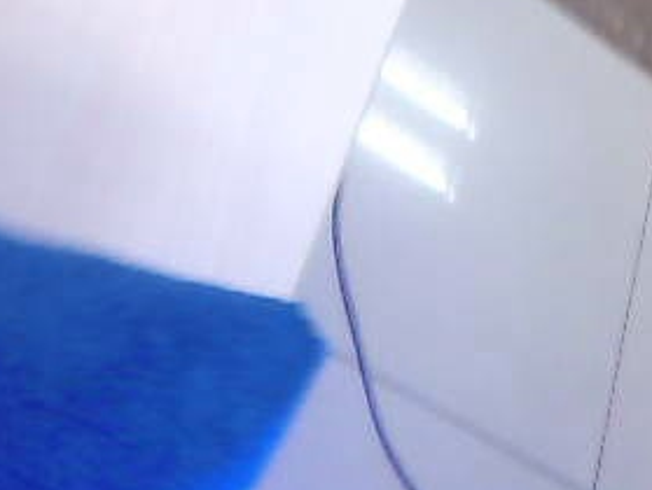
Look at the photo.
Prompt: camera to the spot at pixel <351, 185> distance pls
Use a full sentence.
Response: Seen from the camera, the spot at pixel <351, 185> lies at a depth of 1.20 meters.

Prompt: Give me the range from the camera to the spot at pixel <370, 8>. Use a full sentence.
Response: Relative to the camera, the spot at pixel <370, 8> sits at a depth of 0.31 meters.

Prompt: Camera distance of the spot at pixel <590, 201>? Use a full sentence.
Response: The picture puts the spot at pixel <590, 201> at a depth of 1.38 meters.

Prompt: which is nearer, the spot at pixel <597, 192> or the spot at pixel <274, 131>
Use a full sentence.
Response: Between the spot at pixel <597, 192> and the spot at pixel <274, 131>, the lens is nearest to the spot at pixel <274, 131>.

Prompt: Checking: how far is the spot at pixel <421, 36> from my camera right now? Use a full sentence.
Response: The spot at pixel <421, 36> is at a depth of 1.30 meters.

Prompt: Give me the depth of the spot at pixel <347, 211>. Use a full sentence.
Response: The picture puts the spot at pixel <347, 211> at a depth of 1.19 meters.

